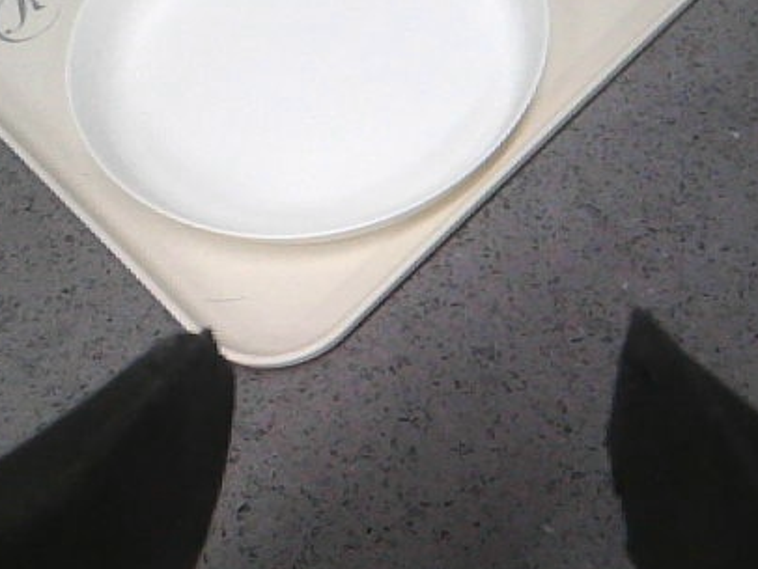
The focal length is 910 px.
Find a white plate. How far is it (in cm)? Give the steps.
Position in the image: (310, 49)
Edges: (70, 51), (546, 51)
Size in the image = 546 - 70 = 476 px
Actual size ≈ 18.2 cm
Distance = focal length · actual size / size in the image = 910 · 18.2 / 476 = 34.8 cm
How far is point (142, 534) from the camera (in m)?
0.094
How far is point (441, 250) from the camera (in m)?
0.320
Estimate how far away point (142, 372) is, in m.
0.102
